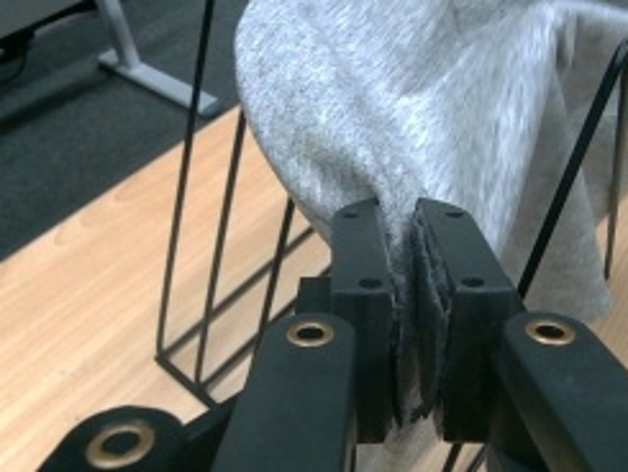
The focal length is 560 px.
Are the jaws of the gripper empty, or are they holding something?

Holding something

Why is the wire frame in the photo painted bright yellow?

The wire frame is black, not bright yellow.

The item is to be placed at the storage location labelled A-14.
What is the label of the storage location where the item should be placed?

A-14

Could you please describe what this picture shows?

A black gripper pinches a piece of grey fabric beside a black wire frame on a light wooden surface, with a dark floor in the background.

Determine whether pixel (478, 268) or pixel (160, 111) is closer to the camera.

pixel (478, 268)

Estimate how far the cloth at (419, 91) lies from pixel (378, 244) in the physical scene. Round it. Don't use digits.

seven centimetres

